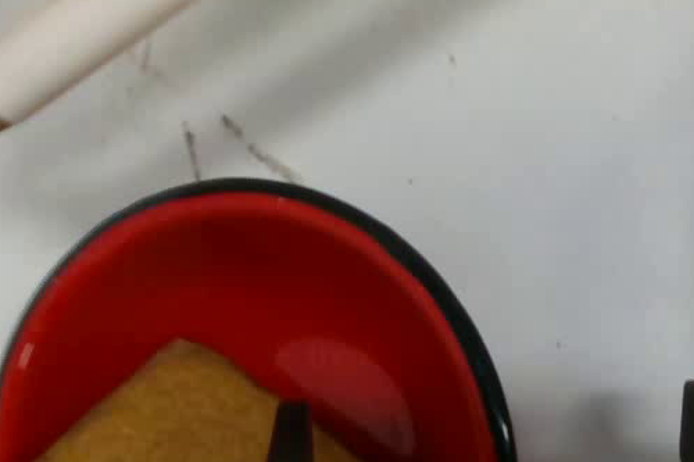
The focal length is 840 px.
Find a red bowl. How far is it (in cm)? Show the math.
Pixel: (268, 272)
Endpoints: (19, 325), (498, 382)
Apparent span = √((498 − 19)² + (382 − 325)²) = 482 px
Actual span ≈ 13.4 cm
Depth = focal length × actual span ÷ apparent span = 840 × 13.4 ÷ 482 = 23.4 cm
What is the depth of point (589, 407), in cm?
23.4
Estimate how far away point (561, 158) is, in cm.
23.8
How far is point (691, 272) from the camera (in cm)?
22.5
